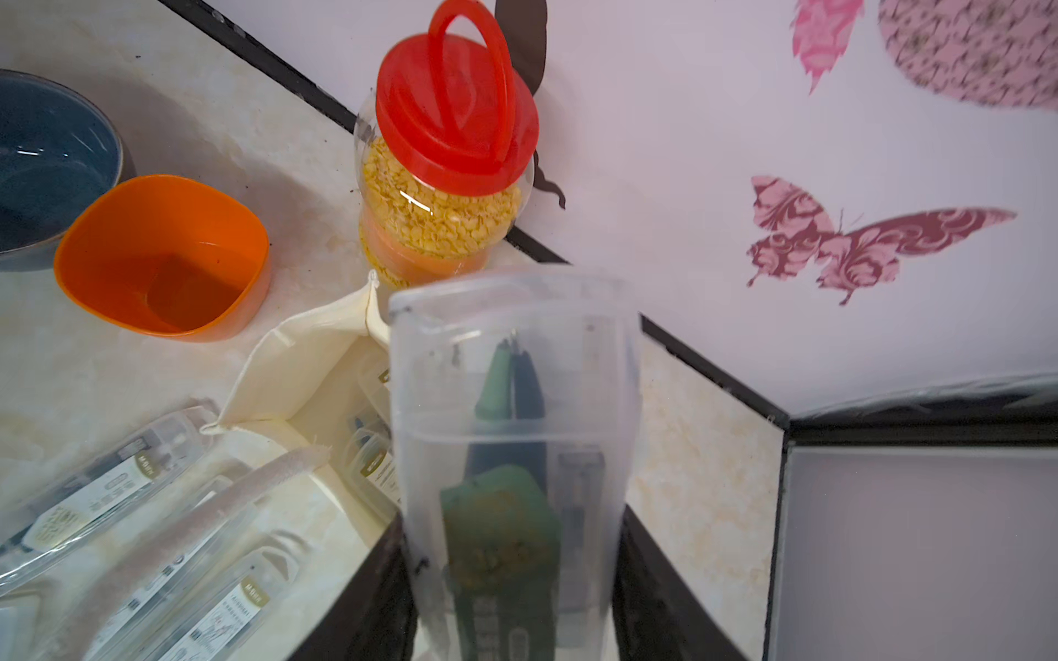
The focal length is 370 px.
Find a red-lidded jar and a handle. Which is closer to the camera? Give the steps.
Red-lidded jar: at (446, 122), depth ~ 22.8 cm
Handle: at (501, 70), depth ~ 20.5 cm
Depths: 20.5 < 22.8
Answer: handle
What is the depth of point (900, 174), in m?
0.295
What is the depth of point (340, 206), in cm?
39.5
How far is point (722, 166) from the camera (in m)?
0.347
